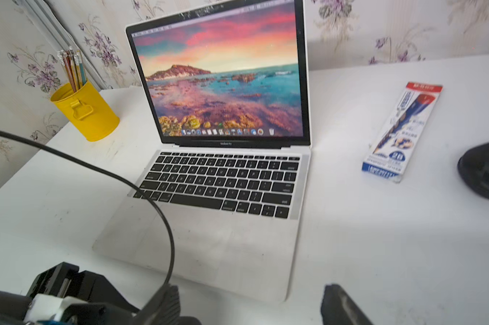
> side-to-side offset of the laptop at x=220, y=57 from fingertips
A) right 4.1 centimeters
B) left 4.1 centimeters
B
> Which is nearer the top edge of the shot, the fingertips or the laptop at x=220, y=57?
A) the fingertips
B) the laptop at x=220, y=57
B
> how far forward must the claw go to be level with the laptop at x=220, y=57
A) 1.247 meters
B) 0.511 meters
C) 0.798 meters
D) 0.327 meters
D
